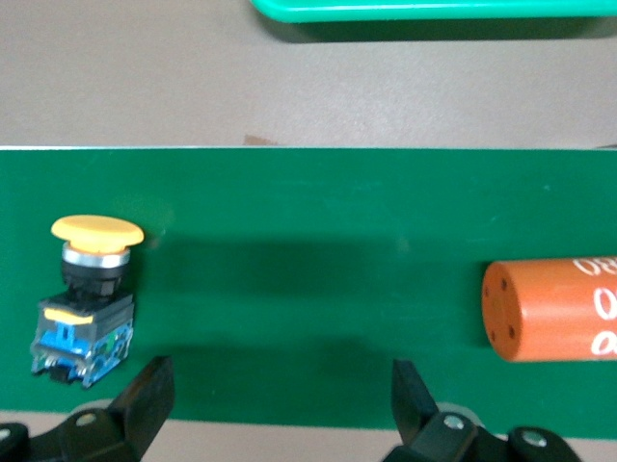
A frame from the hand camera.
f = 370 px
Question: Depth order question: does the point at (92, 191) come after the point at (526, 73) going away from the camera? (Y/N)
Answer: N

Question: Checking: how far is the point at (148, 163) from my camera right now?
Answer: approximately 18.8 centimeters

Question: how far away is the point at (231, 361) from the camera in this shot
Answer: approximately 19.7 centimeters

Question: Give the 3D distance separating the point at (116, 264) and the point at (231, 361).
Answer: approximately 7.6 centimeters

